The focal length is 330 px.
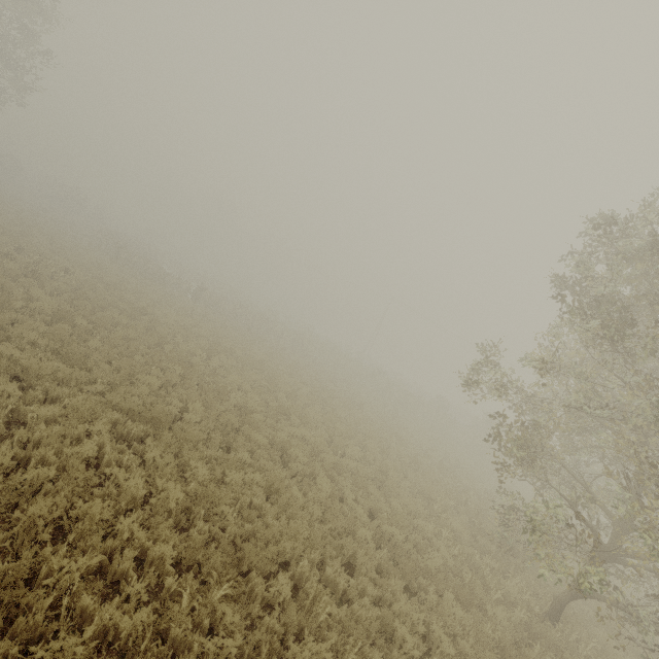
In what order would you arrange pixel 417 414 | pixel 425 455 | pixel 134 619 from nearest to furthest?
pixel 134 619
pixel 425 455
pixel 417 414

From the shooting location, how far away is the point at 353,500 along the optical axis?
34.6ft

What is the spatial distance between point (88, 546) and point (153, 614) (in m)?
1.39

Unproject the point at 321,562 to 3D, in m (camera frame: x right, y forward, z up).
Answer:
(-0.17, 7.19, -5.09)

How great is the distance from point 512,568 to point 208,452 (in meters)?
9.94

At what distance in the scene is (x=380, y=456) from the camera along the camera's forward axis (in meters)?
14.4

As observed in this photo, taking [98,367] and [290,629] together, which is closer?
[290,629]

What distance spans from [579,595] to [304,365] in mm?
18754

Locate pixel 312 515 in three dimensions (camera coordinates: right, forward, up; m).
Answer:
(-0.43, 8.31, -4.69)

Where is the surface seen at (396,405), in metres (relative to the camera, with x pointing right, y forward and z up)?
(6.17, 30.14, -6.92)

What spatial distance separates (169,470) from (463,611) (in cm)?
715

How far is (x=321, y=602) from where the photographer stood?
553cm

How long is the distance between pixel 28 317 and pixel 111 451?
7013mm

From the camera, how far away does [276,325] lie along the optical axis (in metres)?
32.1

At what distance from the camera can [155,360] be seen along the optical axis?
11992mm

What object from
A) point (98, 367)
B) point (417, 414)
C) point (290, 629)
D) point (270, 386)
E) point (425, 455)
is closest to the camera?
point (290, 629)

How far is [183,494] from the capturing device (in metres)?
6.17

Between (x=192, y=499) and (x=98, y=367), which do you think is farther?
(x=98, y=367)

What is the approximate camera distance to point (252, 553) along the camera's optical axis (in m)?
5.74

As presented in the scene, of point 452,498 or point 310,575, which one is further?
point 452,498

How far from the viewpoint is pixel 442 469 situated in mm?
17047

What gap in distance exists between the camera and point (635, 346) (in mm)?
6738
